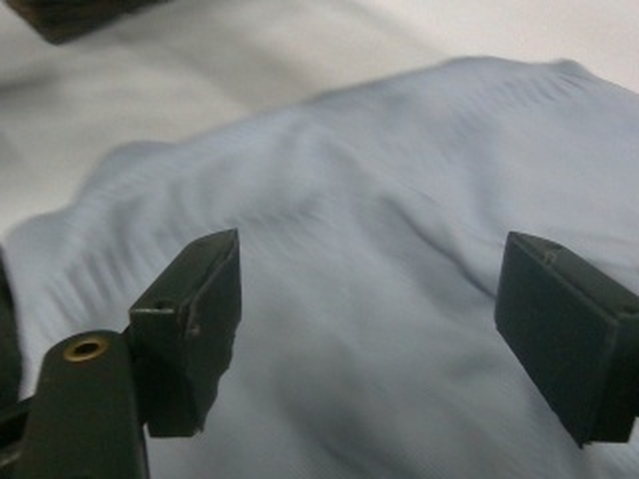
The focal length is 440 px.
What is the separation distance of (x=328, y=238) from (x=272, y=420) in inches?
3.07

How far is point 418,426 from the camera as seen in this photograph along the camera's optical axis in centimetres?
15.5

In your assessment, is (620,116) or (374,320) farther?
(620,116)

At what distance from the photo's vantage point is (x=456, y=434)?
6.07 inches

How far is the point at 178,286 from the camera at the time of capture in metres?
0.075

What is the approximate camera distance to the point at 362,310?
0.177m

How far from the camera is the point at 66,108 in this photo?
0.242 metres

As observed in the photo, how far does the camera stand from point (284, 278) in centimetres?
18.1

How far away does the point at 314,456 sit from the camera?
0.483 ft

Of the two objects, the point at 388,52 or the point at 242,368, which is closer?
the point at 242,368

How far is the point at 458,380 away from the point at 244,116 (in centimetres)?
17.1

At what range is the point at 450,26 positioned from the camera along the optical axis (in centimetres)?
29.1

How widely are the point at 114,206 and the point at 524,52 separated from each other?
26.1 centimetres

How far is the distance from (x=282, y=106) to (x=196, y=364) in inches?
7.72

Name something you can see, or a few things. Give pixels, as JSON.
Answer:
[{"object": "cloth", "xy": [384, 150]}]

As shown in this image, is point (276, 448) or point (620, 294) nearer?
point (620, 294)

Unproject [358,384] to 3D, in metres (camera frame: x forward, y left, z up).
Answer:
(0.161, -0.014, -0.054)

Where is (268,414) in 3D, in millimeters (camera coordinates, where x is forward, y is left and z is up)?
(153, 18, -62)
